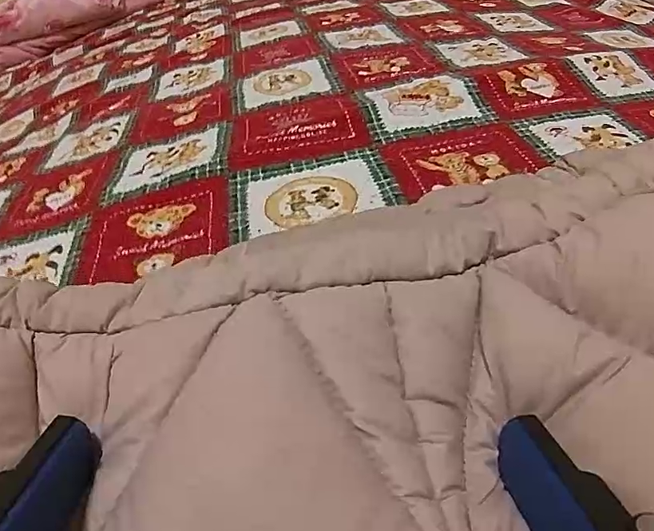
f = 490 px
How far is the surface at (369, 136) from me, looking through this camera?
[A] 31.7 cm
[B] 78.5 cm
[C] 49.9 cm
A
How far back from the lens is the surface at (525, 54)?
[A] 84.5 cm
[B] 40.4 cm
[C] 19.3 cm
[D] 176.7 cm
B
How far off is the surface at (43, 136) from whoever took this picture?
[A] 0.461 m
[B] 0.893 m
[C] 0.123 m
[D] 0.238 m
A
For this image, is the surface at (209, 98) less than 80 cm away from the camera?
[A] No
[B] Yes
B
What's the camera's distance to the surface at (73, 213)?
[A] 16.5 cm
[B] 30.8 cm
B
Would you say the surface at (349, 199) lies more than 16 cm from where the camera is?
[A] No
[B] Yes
B
